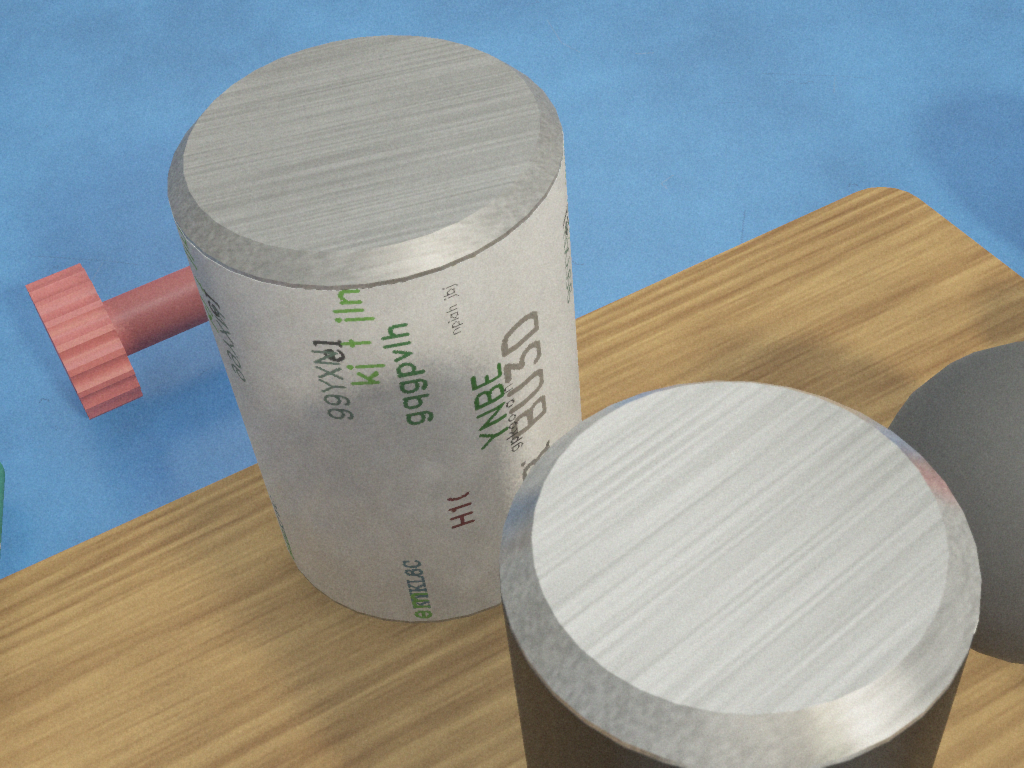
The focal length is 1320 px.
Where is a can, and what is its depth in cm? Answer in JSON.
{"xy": [388, 306], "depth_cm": 22.4}
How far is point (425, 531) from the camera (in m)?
0.270
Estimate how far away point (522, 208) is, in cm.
22.9
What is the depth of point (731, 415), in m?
0.157
